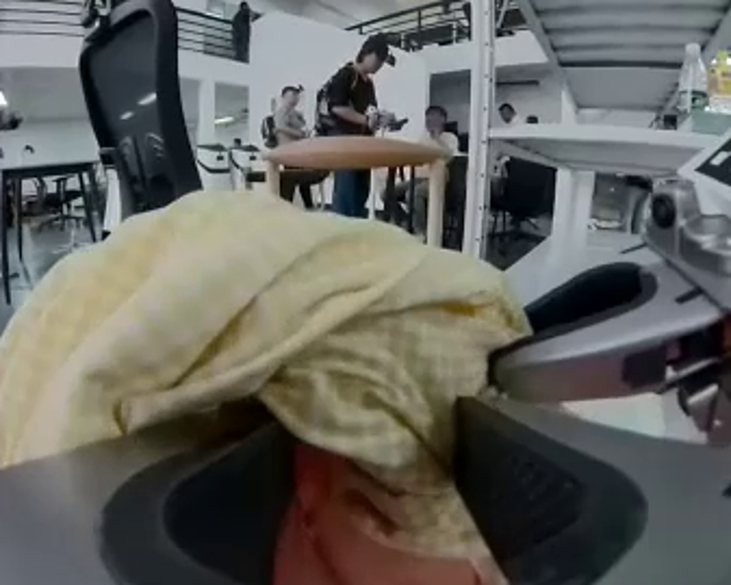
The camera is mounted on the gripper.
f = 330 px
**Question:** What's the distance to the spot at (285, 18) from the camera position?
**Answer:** about 444.5 centimeters

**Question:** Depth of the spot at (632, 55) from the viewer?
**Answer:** about 81.5 centimeters

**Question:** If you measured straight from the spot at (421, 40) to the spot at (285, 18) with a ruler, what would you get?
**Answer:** about 262.1 centimeters

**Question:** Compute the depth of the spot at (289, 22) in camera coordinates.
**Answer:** about 441.6 centimeters

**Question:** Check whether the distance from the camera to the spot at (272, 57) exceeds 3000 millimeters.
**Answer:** yes

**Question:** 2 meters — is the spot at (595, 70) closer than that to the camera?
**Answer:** yes

